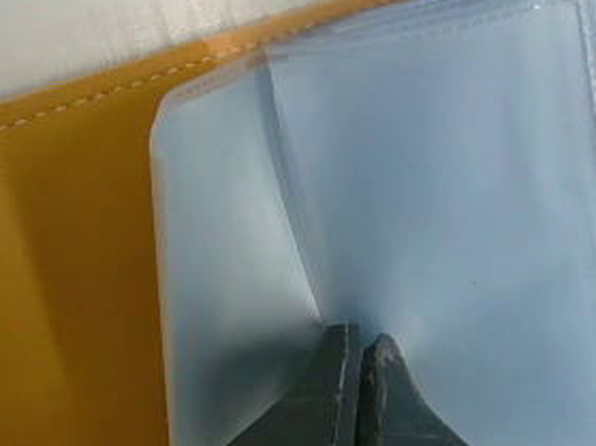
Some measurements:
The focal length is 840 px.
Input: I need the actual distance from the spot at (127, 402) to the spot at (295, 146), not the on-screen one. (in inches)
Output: 2.0 in
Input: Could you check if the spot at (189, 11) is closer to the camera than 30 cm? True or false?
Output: True
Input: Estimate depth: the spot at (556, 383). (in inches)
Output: 5.7 in
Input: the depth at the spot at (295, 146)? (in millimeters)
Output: 139 mm
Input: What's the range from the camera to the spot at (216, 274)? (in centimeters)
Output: 13.6 cm
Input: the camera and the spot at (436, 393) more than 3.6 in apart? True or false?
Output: True
